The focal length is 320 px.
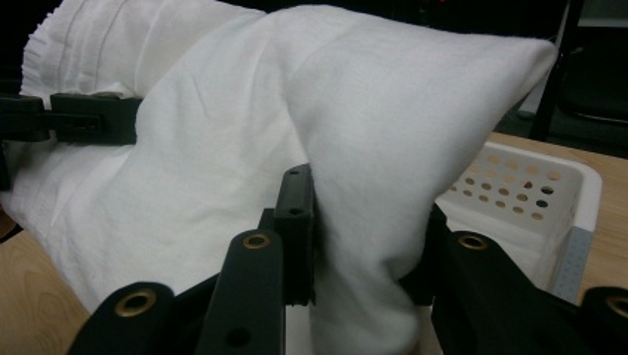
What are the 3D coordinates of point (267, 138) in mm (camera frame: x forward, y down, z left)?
(130, -16, 18)

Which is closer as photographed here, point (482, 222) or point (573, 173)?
point (573, 173)

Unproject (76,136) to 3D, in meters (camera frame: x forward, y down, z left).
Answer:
(0.153, -0.020, 0.114)

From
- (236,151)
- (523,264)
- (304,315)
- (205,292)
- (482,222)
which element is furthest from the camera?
(482,222)

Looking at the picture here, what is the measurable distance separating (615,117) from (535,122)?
0.579ft

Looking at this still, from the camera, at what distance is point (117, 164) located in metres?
0.14

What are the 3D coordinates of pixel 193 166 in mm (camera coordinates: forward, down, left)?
(135, -5, 50)

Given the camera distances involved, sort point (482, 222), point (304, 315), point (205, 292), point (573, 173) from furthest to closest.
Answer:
point (482, 222) > point (573, 173) > point (304, 315) > point (205, 292)

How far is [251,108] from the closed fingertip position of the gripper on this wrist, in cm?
5.6

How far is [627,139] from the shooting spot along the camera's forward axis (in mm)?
985

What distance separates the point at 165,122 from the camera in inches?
5.61

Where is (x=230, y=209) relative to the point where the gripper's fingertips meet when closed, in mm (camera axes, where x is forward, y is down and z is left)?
(18, 4, 42)

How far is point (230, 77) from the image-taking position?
0.14 m

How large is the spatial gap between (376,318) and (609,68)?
951mm

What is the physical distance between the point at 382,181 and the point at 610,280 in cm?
29.0

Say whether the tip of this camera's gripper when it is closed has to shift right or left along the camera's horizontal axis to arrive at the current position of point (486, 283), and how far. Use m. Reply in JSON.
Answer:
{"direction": "right", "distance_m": 0.023}

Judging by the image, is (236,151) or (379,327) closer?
(379,327)

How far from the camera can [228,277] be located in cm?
6.0

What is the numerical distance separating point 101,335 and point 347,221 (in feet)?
0.18

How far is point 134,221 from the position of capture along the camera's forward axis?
0.13m

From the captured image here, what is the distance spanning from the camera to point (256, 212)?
4.91 inches

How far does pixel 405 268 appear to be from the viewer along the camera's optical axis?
0.08 meters

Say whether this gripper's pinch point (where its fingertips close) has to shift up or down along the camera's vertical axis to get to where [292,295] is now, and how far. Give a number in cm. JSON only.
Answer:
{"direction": "down", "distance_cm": 2.2}

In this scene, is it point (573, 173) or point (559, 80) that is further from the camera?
point (559, 80)

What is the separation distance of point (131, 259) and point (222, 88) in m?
0.08

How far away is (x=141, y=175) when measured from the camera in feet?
0.45

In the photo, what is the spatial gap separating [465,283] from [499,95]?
0.04 meters
